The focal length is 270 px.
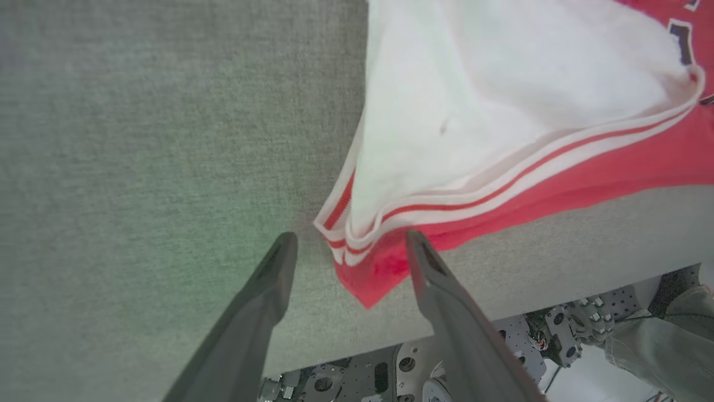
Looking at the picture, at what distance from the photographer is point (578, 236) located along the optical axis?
0.158 meters

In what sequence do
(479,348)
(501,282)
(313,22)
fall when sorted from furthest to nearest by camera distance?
(501,282)
(313,22)
(479,348)

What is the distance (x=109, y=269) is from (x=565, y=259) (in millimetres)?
232

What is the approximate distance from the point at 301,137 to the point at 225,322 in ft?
0.208

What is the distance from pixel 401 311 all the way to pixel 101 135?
15.1 cm

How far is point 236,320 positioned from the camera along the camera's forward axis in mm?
65

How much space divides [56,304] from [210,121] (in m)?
0.096

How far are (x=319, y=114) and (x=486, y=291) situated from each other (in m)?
0.139

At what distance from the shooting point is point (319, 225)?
0.360 ft

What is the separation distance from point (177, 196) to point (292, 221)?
0.137 ft

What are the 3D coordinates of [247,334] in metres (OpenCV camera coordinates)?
(-0.025, 0.033, 0.064)

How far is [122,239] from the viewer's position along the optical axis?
98mm

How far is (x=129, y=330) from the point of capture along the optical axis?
0.369 ft

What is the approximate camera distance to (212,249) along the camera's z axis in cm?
10.7

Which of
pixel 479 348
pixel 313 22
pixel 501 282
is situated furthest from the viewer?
pixel 501 282

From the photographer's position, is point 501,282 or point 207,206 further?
point 501,282

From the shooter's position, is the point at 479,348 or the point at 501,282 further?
the point at 501,282

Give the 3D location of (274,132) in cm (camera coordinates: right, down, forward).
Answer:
(-2.9, -2.1, 9.7)

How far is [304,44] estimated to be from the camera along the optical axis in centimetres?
9.0

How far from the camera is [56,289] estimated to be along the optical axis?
98 mm

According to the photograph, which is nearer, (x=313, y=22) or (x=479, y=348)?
(x=479, y=348)

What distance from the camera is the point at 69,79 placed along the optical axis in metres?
0.079

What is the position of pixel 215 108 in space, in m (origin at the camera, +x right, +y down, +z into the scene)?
(-0.047, -0.028, 0.091)
